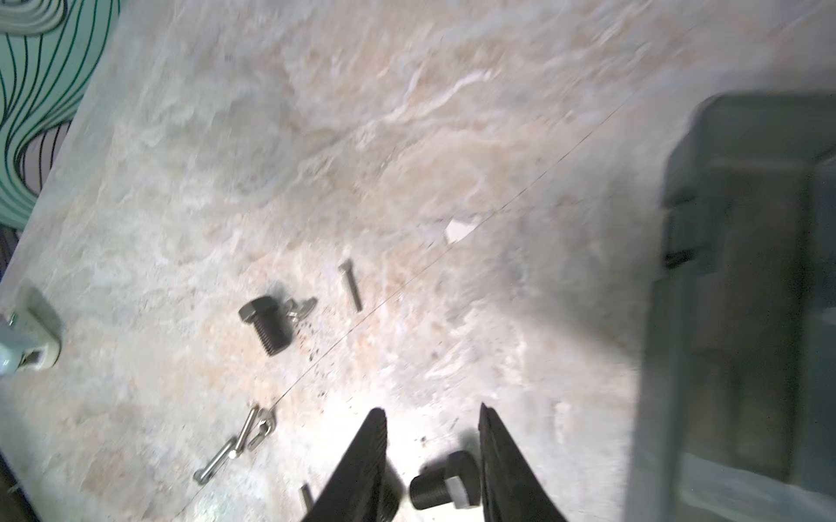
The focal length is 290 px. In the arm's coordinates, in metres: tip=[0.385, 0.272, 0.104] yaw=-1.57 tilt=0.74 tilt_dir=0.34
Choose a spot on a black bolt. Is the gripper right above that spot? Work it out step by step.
Black bolt: at (446, 480)
Where the gripper would land: (468, 380)
Gap right in the picture ≈ -0.012 m
Gap up in the picture ≈ -0.050 m
Picture right, in the arm's axes = (cos(yaw), sin(yaw)) = (cos(-1.57), sin(-1.57)) = (0.001, -1.000)
Picture up, in the arm's axes = (-sin(yaw), cos(yaw)) = (1.000, 0.001)
Move = gap right × picture right + gap up × picture up = -0.012 × (0.001, -1.000) + (-0.050) × (1.000, 0.001) = (-0.050, 0.012) m
New position = tip + move = (0.385, 0.272) + (-0.050, 0.012) = (0.335, 0.284) m
Distance to move = √((-0.050)² + 0.012²) = 0.051 m
Lined up (within 0.02 m)? 0.051 ≥ 0.02, so no
